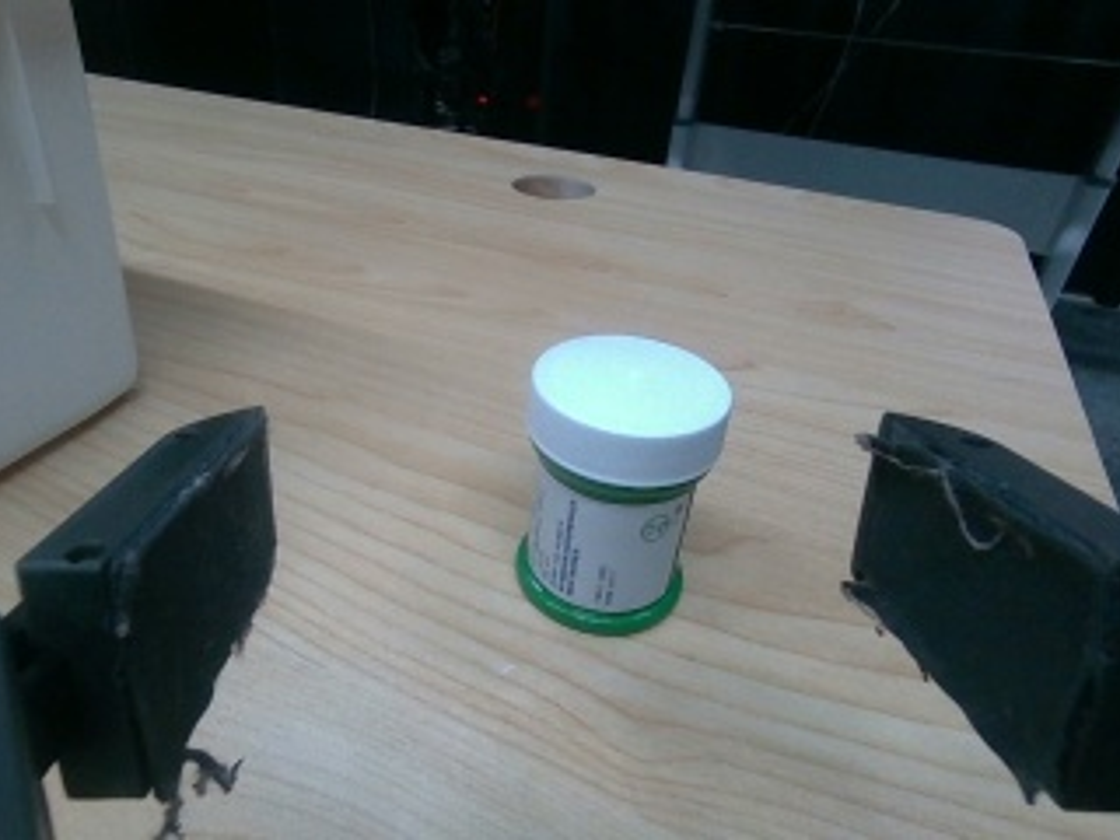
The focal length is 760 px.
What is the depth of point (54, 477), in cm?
20.5
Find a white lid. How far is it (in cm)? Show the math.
Pixel: (631, 397)
Edge pixels: (530, 411), (729, 411)
Size in pixels = 729 - 530 = 199 px
Actual size ≈ 3.9 cm
Depth = focal length * actual size / size in pixels = 760 * 3.9 / 199 = 14.9 cm
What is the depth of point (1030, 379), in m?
0.28
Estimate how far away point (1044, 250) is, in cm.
130.7
